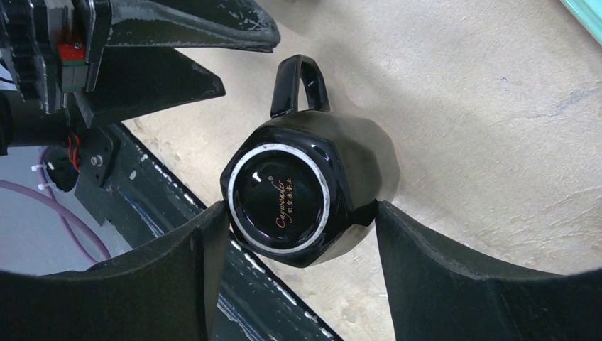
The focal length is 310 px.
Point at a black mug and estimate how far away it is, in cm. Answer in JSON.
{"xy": [312, 170], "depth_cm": 11.9}
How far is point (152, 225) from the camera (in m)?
0.337
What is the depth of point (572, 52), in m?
0.166
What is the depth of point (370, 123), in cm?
18.6
